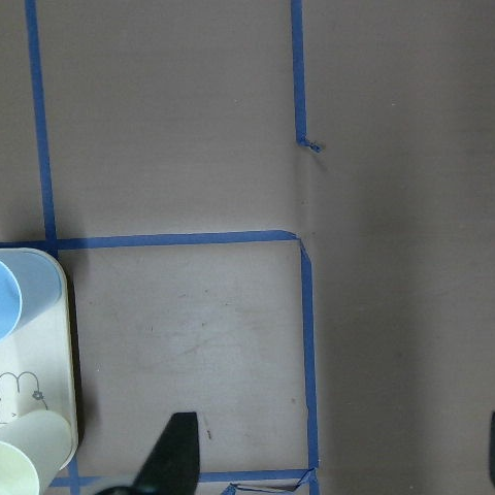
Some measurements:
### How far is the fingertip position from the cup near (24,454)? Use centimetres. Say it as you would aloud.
thirty-five centimetres

